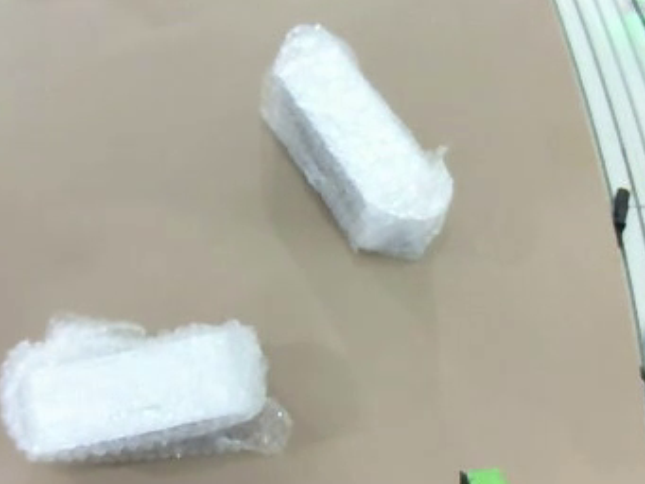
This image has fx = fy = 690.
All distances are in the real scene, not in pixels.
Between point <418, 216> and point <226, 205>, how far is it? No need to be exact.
Roughly 6 inches
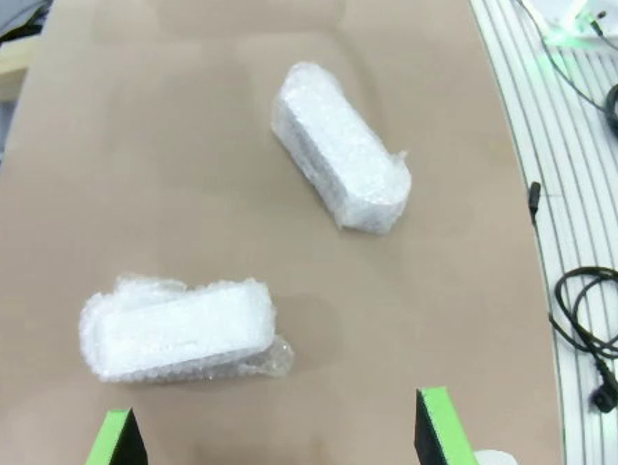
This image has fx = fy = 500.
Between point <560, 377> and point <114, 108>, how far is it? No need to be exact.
Roughly 25 inches
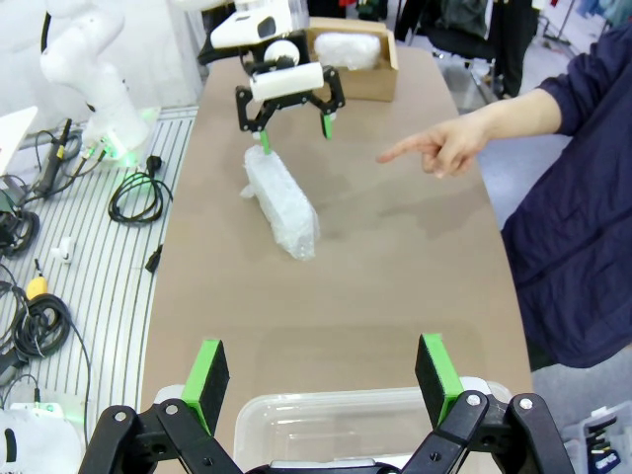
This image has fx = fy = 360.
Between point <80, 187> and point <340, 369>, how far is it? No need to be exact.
Roughly 33 inches
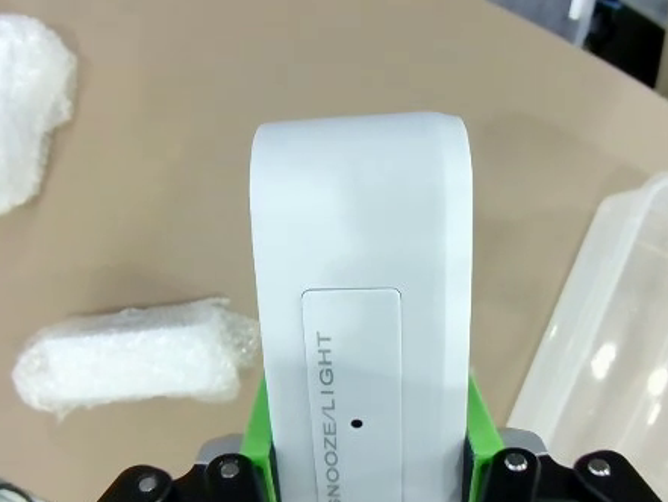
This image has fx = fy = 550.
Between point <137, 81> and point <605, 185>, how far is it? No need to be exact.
Roughly 17 inches
